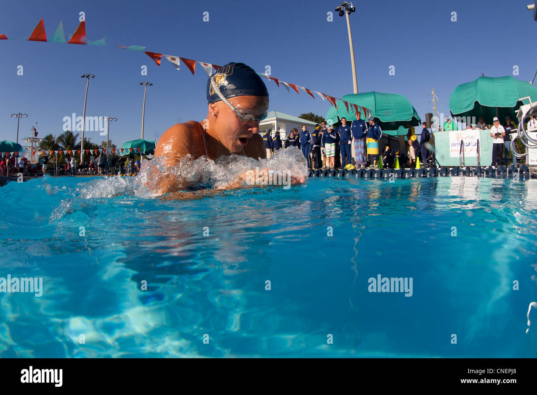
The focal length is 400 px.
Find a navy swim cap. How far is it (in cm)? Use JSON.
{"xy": [236, 82], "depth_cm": 137.9}
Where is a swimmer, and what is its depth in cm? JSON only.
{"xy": [219, 128], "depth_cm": 143.5}
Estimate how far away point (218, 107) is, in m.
1.41
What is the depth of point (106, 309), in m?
0.68
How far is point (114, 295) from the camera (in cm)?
70.1
